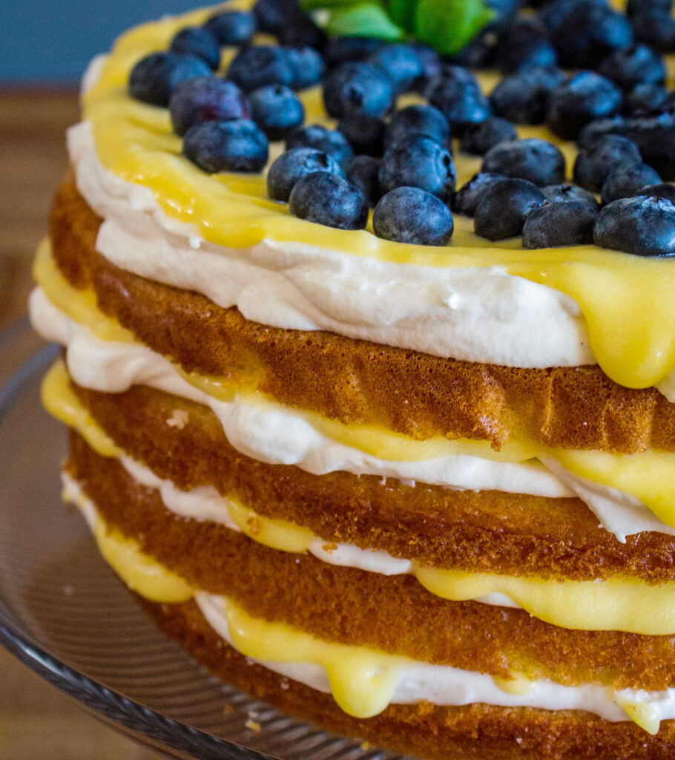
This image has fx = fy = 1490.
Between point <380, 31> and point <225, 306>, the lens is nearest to point <225, 306>.
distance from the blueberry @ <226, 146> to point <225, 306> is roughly 3.6 cm
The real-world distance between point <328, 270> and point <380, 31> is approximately 12.0 cm.
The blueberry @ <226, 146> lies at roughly 27.7 cm from the camera.
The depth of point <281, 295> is 25.1 cm.
